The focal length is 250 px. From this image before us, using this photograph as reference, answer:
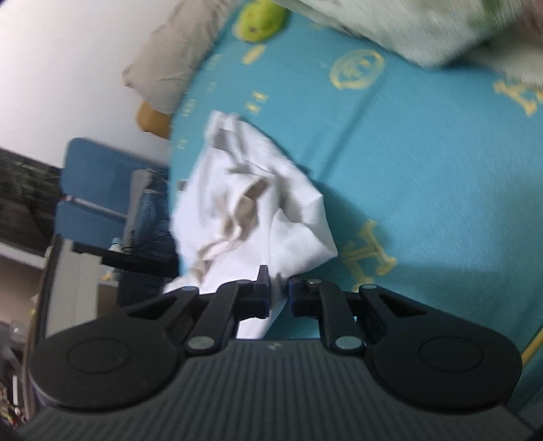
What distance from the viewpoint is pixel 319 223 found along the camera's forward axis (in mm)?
173

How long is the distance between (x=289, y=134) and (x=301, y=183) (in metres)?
0.116

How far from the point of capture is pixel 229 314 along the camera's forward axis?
0.073 meters

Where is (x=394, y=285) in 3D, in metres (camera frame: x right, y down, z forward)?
(0.086, 0.054, 0.163)

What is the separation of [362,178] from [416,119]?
0.073 metres

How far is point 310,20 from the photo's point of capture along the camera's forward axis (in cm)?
39.5

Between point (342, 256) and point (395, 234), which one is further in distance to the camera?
point (342, 256)

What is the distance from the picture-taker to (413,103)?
18.7cm

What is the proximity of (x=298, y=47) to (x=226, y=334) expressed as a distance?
46.6 cm

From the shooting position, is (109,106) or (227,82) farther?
(109,106)

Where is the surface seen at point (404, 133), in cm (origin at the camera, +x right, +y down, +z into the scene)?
(11.0, -6.5, 18.8)

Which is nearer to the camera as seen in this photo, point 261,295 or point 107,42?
point 261,295

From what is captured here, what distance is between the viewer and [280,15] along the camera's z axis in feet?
1.530

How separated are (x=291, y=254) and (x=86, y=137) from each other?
1436 mm

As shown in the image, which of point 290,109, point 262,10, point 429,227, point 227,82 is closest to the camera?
point 429,227

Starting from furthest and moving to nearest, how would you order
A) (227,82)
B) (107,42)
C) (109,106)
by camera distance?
(109,106), (107,42), (227,82)

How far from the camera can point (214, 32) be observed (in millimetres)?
809

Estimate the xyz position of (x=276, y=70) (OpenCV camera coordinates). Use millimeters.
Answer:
(0, -253, 408)

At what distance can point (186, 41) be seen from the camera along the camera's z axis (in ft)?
2.670

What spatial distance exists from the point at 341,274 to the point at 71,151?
1478 millimetres

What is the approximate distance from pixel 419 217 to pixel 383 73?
16.3 cm

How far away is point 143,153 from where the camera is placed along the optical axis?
124.4cm

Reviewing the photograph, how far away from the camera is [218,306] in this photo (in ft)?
0.253
